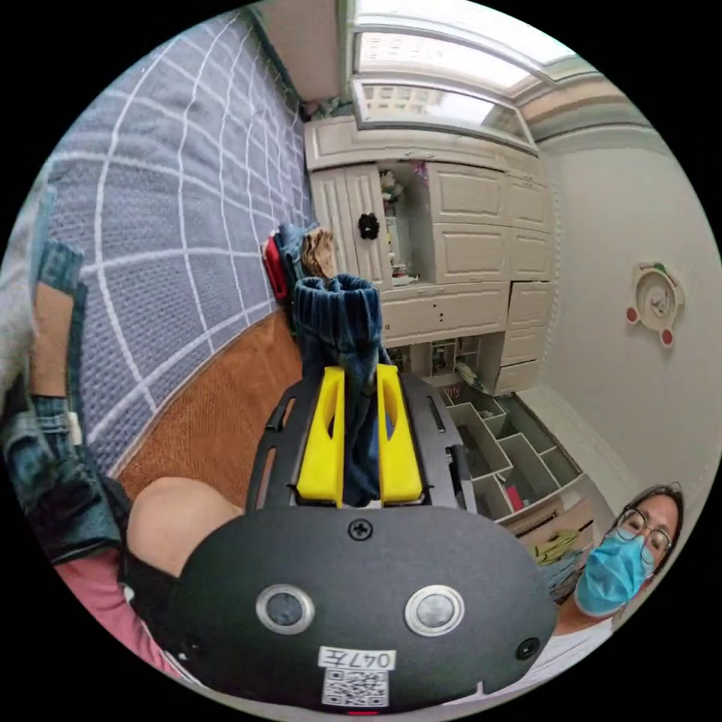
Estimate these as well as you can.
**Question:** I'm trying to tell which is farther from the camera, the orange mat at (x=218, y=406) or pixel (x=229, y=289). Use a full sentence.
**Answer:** Between the orange mat at (x=218, y=406) and pixel (x=229, y=289), the more distant from the lens is pixel (x=229, y=289).

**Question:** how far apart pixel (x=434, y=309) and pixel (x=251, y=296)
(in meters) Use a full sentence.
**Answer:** The segment joining pixel (x=434, y=309) and pixel (x=251, y=296) has a length of 2.08 metres.

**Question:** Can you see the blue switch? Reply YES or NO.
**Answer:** NO.

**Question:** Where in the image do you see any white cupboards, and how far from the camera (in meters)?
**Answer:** (x=466, y=226), 1.87 metres

